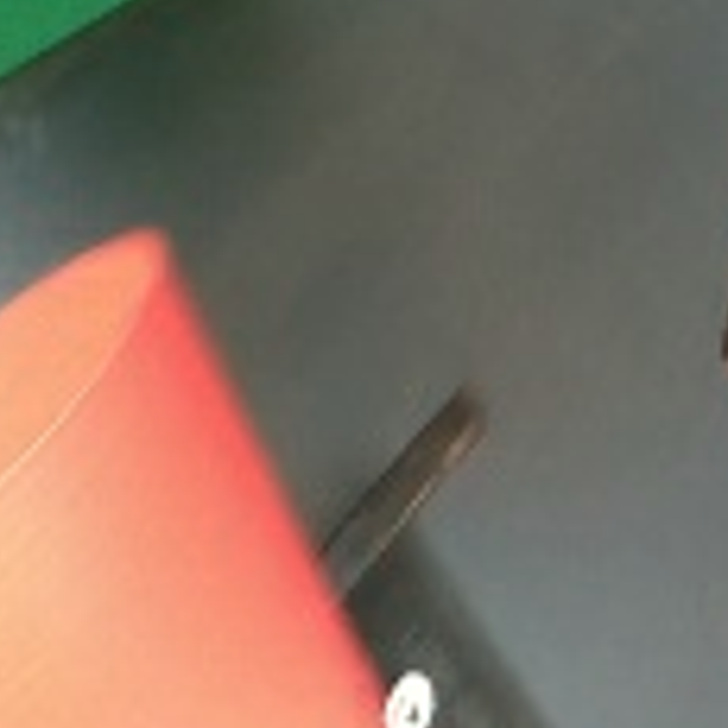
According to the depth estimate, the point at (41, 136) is 0.235 meters from the camera.
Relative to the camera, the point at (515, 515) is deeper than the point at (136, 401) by 0.129 meters.
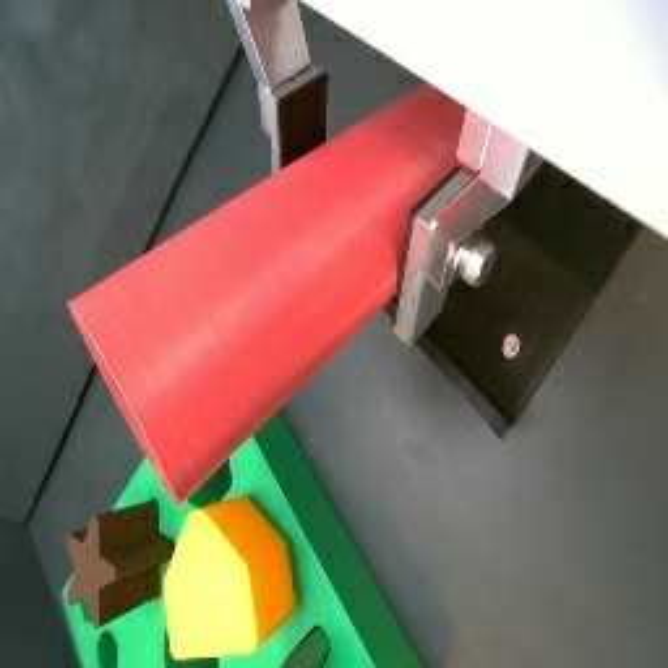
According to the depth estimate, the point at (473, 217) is 0.119 meters from the camera.
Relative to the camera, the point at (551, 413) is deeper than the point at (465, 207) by 0.130 meters.
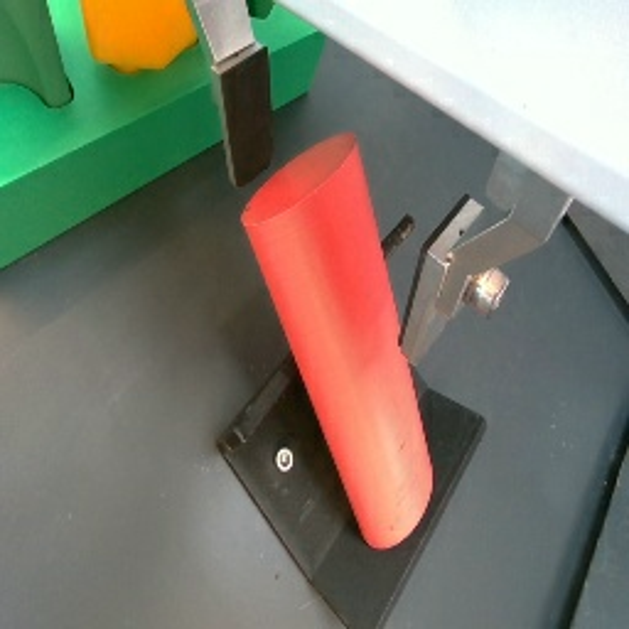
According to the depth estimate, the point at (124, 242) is 0.223 meters from the camera.
